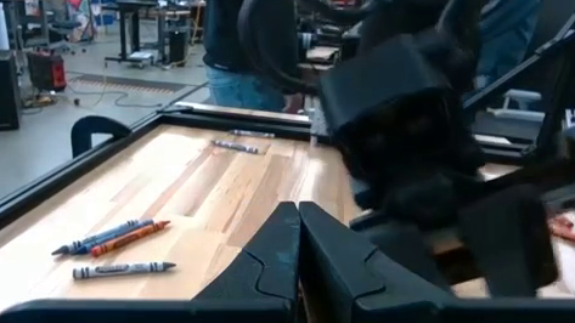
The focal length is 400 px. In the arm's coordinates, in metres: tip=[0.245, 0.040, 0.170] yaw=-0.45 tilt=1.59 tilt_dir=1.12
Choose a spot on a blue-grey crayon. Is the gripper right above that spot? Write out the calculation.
Blue-grey crayon: pixel (137, 267)
Where the gripper would land: below the picture
Gap right in the picture: about -0.120 m
Gap up in the picture: about 0.221 m
Picture right, in the arm's axes = (cos(yaw), sin(yaw)) = (cos(-0.45), sin(-0.45)) = (0.900, -0.435)
Picture up, in the arm's axes = (-sin(yaw), cos(yaw)) = (0.435, 0.900)
Move = gap right * picture right + gap up * picture up = -0.120 * (0.900, -0.435) + 0.221 * (0.435, 0.900) = (-0.012, 0.251) m
Target = tip + move = (0.245, 0.040) + (-0.012, 0.251) = (0.233, 0.291) m
Length of the move = sqrt((-0.012)^2 + 0.251^2) = 0.251 m
Lined up (within 0.02 m)? 0.251 >= 0.02, so no
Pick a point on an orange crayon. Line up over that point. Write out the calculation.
Orange crayon: pixel (119, 242)
Where the gripper would land: below the picture
Gap right in the picture: about -0.151 m
Gap up in the picture: about 0.261 m
Picture right, in the arm's axes = (cos(yaw), sin(yaw)) = (cos(-0.45), sin(-0.45)) = (0.900, -0.435)
Picture up, in the arm's axes = (-sin(yaw), cos(yaw)) = (0.435, 0.900)
Move = gap right * picture right + gap up * picture up = -0.151 * (0.900, -0.435) + 0.261 * (0.435, 0.900) = (-0.022, 0.301) m
Target = tip + move = (0.245, 0.040) + (-0.022, 0.301) = (0.223, 0.341) m
Length of the move = sqrt((-0.022)^2 + 0.301^2) = 0.302 m
Lined up before the move (within 0.02 m)? 0.302 >= 0.02, so no
